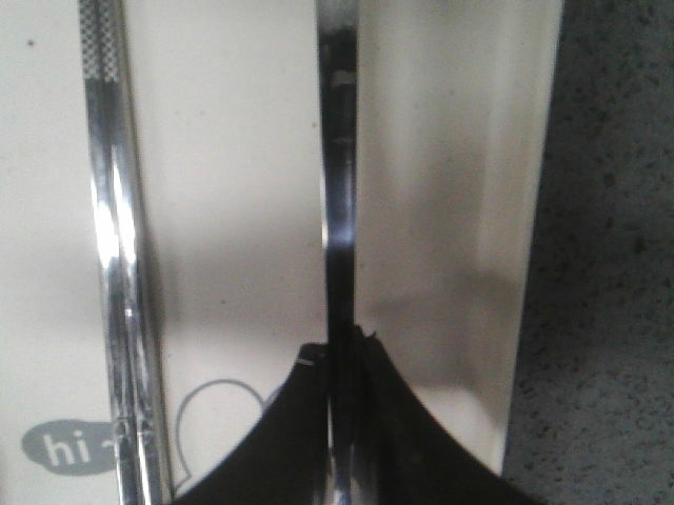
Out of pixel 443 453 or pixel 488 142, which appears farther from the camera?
pixel 488 142

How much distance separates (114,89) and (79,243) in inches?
1.51

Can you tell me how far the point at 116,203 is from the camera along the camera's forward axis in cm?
12.6

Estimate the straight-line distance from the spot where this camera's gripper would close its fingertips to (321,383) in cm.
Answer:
2.4

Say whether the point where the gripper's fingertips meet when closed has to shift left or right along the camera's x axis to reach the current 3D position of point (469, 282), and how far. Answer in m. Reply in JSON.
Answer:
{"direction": "right", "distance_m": 0.032}

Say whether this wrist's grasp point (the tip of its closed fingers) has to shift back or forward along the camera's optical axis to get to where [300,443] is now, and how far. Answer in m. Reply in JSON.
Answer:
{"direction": "back", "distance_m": 0.041}

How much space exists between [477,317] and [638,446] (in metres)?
0.066

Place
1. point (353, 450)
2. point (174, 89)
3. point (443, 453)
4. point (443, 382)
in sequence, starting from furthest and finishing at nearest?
point (443, 382) > point (174, 89) > point (353, 450) > point (443, 453)

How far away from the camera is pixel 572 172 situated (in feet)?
0.425

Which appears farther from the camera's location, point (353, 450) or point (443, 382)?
point (443, 382)

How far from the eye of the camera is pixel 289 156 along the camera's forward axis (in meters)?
0.125

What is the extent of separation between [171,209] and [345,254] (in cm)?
5.3

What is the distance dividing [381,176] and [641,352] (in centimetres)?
8.8

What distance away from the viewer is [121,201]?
0.412 feet

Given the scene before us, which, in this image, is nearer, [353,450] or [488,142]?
[353,450]

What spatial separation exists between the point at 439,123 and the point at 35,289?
0.108m

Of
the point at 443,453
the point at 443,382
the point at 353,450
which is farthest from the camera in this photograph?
the point at 443,382

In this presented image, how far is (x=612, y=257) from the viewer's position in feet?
0.446

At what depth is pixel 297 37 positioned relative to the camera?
118 mm

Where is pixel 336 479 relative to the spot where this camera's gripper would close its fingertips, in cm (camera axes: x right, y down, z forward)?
(-0.2, 2.2, 0.1)

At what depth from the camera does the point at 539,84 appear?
0.123 meters

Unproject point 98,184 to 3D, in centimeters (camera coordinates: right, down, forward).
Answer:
(-5.6, -1.3, 12.4)

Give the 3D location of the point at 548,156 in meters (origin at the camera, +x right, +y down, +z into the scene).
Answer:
(0.053, -0.021, 0.128)

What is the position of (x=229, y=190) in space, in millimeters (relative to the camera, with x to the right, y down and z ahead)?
(-26, -12, 127)

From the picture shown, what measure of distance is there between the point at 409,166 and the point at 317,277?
0.119 feet

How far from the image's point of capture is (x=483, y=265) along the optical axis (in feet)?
0.439

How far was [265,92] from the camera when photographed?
12.1 centimetres
